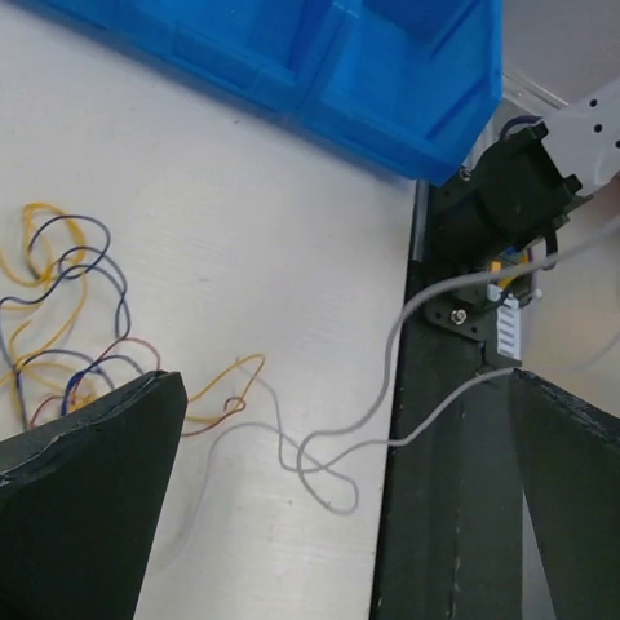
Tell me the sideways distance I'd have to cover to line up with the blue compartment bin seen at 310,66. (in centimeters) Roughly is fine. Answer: left: 3 cm
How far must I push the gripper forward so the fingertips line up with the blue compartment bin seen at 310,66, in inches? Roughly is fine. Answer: 14 in
